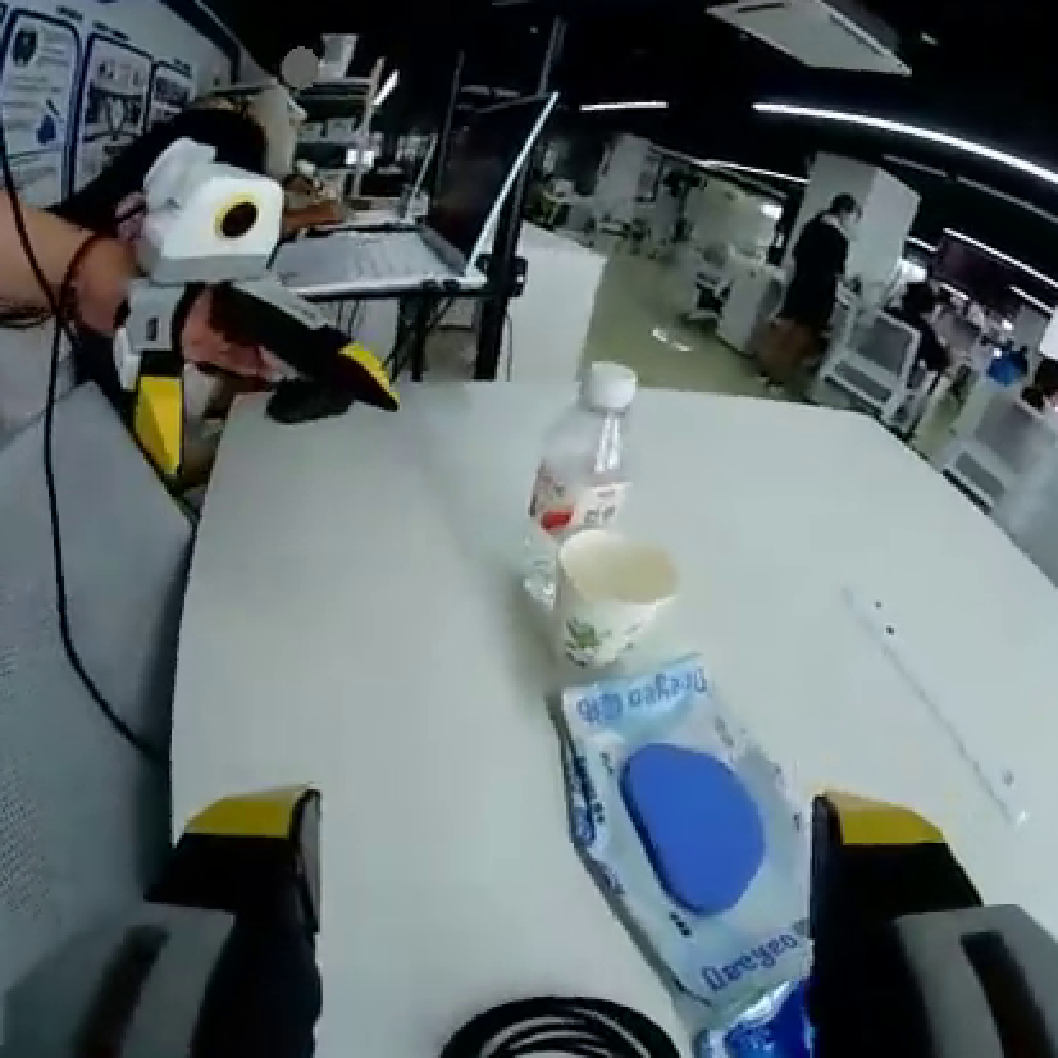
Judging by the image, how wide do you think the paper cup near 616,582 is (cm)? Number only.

7

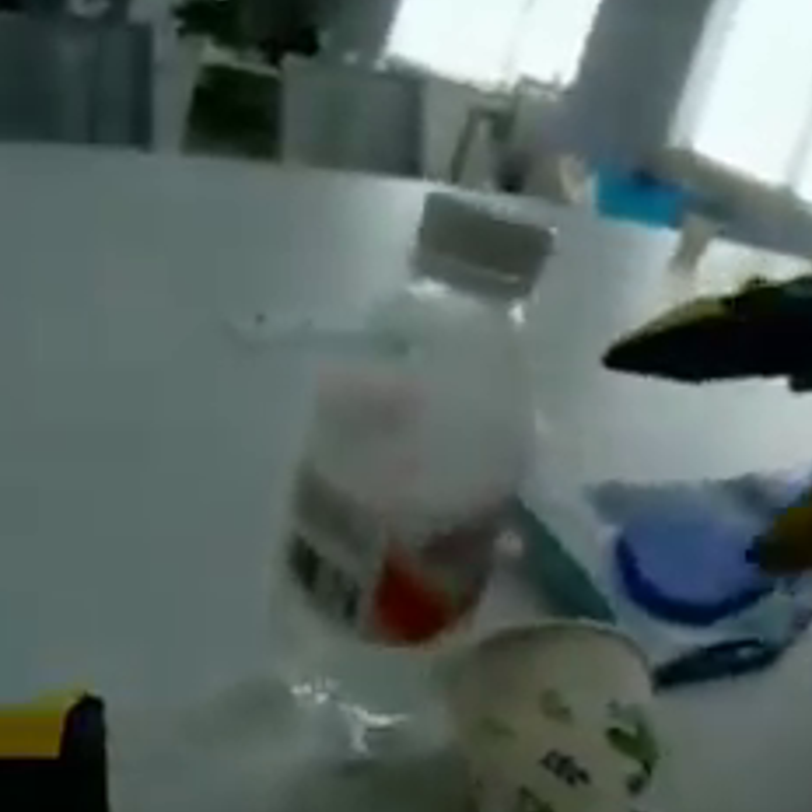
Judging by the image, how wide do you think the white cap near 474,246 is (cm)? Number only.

2

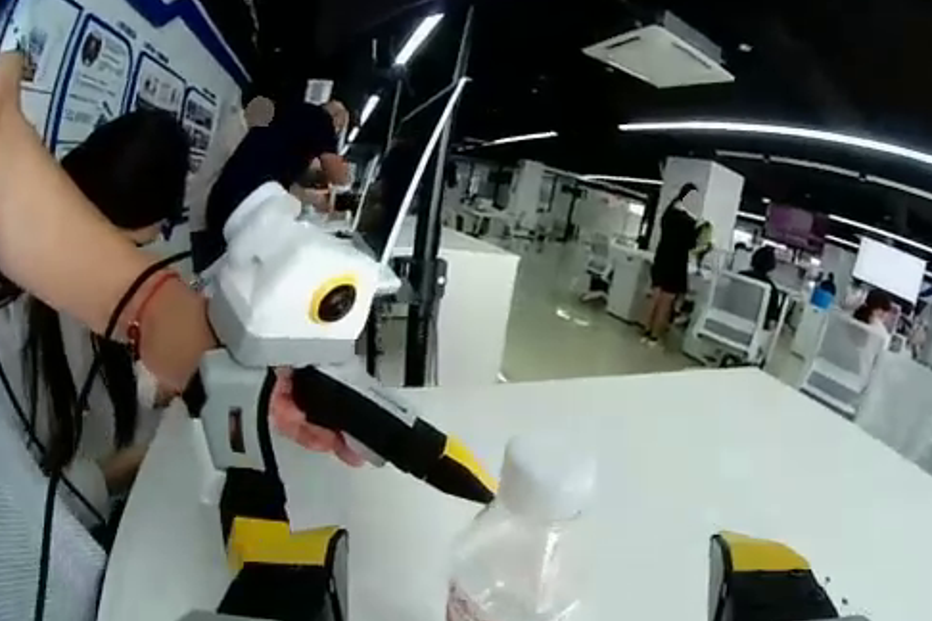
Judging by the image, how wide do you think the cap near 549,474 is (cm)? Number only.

3

